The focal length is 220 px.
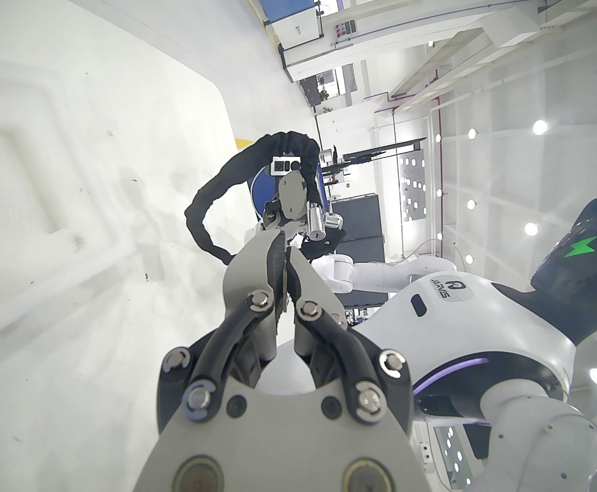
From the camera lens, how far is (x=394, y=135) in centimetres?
675.9

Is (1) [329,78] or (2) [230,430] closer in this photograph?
(2) [230,430]

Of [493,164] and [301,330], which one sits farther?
[493,164]

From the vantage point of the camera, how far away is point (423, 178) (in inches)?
251.36

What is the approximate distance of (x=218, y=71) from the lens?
208.4 cm

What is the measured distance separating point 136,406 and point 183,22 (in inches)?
97.03

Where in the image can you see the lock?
(316, 222)

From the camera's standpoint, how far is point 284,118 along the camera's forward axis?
4.388m

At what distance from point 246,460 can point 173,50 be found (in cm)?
216.2

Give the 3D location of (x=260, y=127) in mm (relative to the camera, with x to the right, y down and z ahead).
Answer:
(-347, -1698, 3056)

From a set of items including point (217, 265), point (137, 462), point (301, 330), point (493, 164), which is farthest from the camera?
point (493, 164)

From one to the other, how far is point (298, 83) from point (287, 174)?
734.7 centimetres

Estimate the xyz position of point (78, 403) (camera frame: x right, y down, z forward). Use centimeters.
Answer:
(-21.7, 16.2, 21.3)

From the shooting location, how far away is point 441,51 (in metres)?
4.623

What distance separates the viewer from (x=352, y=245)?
3.944 m

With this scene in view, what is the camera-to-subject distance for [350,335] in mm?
79

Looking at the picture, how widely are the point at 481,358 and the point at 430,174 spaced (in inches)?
297.34

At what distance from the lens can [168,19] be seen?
143.5cm
